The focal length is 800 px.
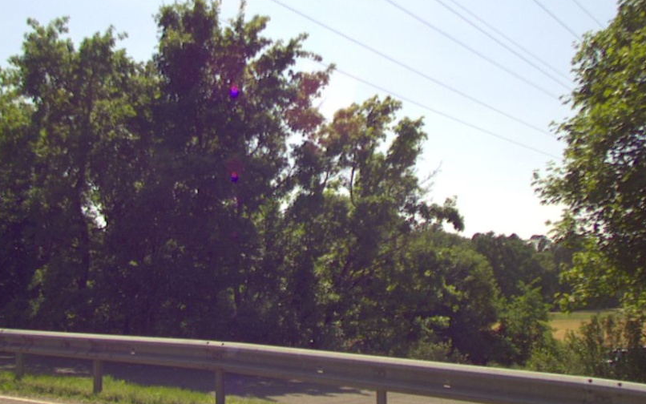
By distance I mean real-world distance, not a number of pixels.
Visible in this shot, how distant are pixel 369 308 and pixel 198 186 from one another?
4.79 metres

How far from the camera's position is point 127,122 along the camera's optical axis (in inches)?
700

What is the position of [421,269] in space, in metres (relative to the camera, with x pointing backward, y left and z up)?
(-16.23, -1.91, -1.33)

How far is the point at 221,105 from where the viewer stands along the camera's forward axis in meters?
16.7

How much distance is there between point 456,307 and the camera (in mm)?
18565

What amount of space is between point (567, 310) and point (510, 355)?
36.9 meters

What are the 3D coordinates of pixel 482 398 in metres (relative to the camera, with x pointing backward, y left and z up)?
(-6.99, -1.35, -1.65)

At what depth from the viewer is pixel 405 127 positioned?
17692 mm

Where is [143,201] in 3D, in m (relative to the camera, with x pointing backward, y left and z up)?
(-15.27, 3.50, 0.01)

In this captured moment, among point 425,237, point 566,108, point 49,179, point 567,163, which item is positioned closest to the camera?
point 567,163

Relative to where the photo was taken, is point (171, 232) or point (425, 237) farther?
point (425, 237)

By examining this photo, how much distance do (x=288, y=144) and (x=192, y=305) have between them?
13.5ft

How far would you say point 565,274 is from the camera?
14440 mm

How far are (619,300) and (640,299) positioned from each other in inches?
23.9

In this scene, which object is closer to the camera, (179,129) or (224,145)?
(179,129)

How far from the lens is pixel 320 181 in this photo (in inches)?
600

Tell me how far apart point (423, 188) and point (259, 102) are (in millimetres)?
3797

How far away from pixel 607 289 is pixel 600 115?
3433 millimetres

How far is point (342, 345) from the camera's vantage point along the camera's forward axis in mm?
14436

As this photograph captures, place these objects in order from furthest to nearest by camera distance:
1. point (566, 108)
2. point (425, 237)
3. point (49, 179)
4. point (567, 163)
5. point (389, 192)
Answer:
point (49, 179) > point (425, 237) > point (389, 192) > point (566, 108) > point (567, 163)

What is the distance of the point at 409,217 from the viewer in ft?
56.6

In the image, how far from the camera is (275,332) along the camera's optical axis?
48.0ft
